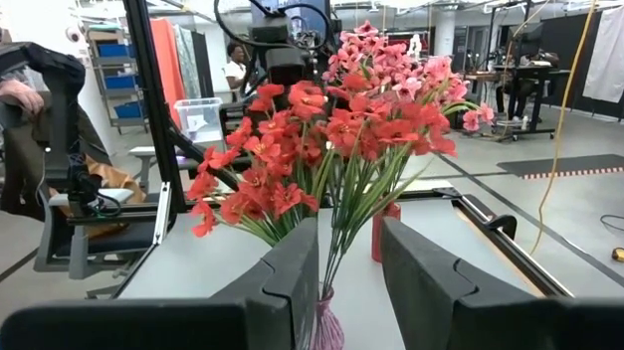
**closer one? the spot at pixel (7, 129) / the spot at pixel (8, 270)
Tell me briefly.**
The spot at pixel (7, 129) sits closer.

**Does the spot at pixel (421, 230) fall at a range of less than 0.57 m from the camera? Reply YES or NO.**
NO.

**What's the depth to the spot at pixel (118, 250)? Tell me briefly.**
The spot at pixel (118, 250) sits about 1.34 m away.

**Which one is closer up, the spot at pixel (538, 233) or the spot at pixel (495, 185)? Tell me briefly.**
I'd say the spot at pixel (538, 233).

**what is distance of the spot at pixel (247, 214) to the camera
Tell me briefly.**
Approximately 0.34 m.

